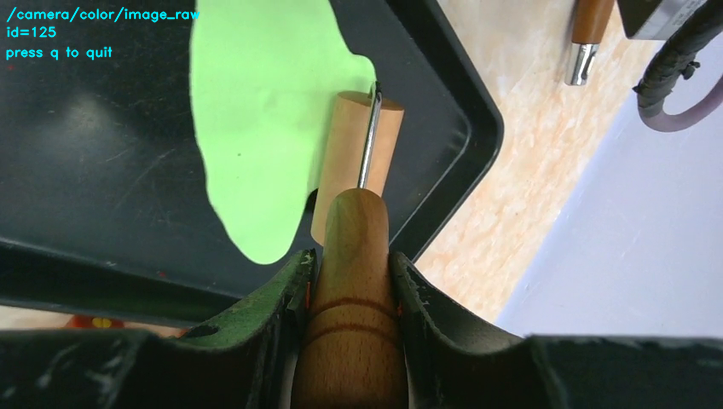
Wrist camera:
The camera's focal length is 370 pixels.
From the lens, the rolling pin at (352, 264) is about 0.12m away.
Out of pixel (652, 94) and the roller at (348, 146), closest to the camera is pixel (652, 94).
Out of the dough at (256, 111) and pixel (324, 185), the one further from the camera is pixel (324, 185).
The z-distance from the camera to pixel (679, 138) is 0.43m.
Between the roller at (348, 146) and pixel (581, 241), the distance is 0.45m.
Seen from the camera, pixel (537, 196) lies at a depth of 0.45m.
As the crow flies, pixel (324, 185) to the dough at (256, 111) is 0.06m.
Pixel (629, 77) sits 0.43m from the camera.
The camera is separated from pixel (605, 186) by 0.49m.
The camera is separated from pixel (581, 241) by 0.52m.
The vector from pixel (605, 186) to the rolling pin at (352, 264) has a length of 0.50m.
